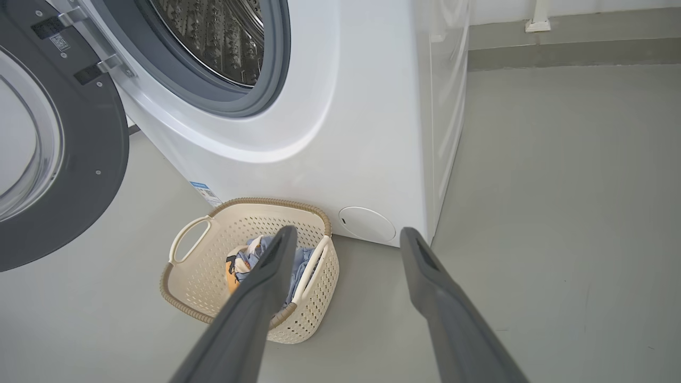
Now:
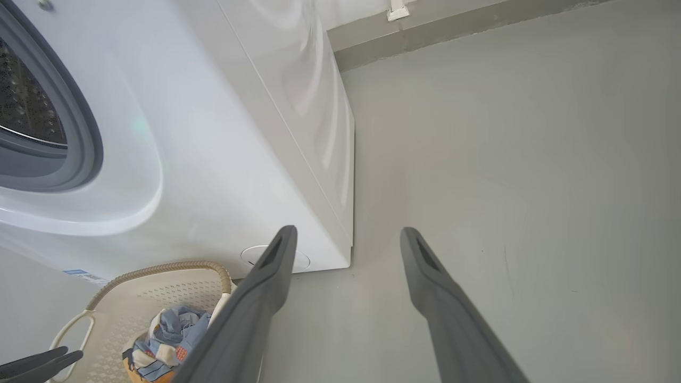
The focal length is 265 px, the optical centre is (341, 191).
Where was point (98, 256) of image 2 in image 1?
[227, 177]
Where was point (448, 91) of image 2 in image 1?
[574, 117]
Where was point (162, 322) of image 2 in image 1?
[261, 244]
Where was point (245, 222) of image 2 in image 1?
[361, 183]
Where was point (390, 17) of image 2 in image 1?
[529, 28]
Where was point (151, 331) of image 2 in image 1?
[252, 248]
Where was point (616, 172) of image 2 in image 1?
out of view
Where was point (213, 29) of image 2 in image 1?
[421, 18]
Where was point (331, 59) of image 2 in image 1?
[465, 57]
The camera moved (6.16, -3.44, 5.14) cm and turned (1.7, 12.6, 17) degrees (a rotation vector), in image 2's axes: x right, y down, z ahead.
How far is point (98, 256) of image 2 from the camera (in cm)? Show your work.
Match in image 1: (227, 177)
Lens distortion: too large to triangulate
Depth ≈ 41.9 cm
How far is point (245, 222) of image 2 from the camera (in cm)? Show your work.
Match in image 1: (361, 183)
Lens distortion: small
With the camera's turn undone = (361, 183) rotated by (-1.7, -12.6, -17) degrees = (301, 194)
Shift in x = 301 − 245 = 56 px
Pixels from centre = 301 − 341 = -40 px
Depth = (focal length × move right − pixels from centre × move ahead) ÷ shift = (265 × 6.16 − (-40) × 5.14) ÷ 56 = (1632.4 − (-205.6)) ÷ 56 = 1838 ÷ 56 = 32.8 cm
